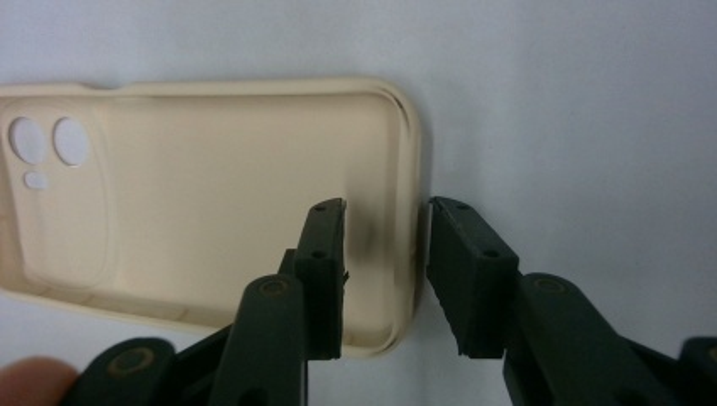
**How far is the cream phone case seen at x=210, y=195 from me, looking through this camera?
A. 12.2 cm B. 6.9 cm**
A

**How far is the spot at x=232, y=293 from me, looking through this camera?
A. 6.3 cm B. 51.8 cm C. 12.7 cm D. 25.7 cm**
C

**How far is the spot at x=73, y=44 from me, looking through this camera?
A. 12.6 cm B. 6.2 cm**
A

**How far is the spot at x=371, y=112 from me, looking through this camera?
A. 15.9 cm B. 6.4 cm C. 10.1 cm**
C

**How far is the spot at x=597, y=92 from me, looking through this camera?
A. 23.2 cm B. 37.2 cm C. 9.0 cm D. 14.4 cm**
C

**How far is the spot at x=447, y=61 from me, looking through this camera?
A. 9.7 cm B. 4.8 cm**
A

